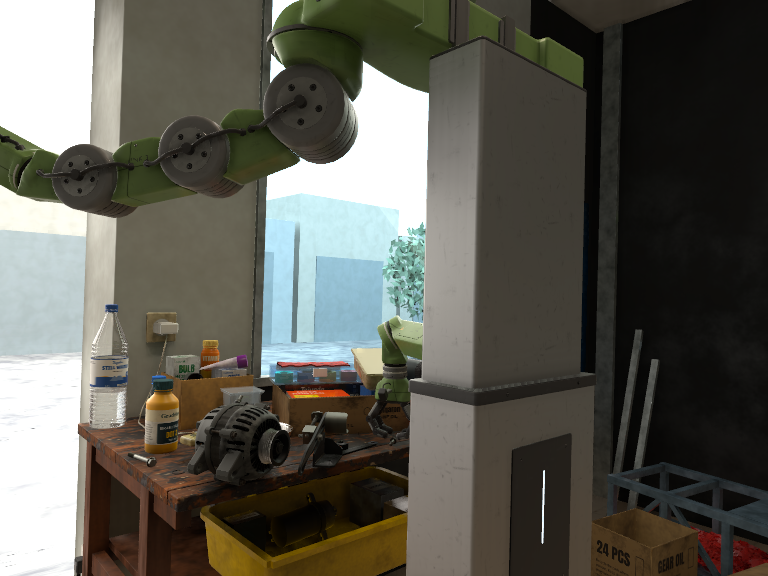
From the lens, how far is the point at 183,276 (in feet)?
5.419

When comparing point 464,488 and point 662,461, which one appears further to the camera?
point 662,461

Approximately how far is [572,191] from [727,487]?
230.0cm

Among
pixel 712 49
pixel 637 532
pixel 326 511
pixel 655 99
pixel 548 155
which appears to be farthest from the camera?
pixel 655 99

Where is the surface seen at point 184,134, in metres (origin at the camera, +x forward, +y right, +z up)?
(0.757, -0.272, 0.209)

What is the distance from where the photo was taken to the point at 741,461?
267.3 cm

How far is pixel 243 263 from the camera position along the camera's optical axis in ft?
5.845

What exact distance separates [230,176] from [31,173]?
0.302 metres

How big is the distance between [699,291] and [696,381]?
0.459 meters

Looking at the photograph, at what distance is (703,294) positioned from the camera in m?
2.819

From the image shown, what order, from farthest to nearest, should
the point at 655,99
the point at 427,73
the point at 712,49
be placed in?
the point at 655,99
the point at 712,49
the point at 427,73

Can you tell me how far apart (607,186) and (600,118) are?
42.0 centimetres

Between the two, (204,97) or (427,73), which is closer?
(427,73)

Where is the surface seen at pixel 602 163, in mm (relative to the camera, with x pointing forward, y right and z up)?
(3210, 1263, 720)

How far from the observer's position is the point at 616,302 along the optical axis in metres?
3.154

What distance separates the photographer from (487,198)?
2.171 ft

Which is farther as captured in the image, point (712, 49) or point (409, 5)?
point (712, 49)

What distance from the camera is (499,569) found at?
0.658 metres

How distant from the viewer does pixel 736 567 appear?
2.163 meters

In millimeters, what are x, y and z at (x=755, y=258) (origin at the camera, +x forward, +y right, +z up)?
(2655, 1777, 141)

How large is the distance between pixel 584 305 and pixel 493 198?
9.066 feet

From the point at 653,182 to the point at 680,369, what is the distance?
39.76 inches

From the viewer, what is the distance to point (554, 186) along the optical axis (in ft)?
2.494
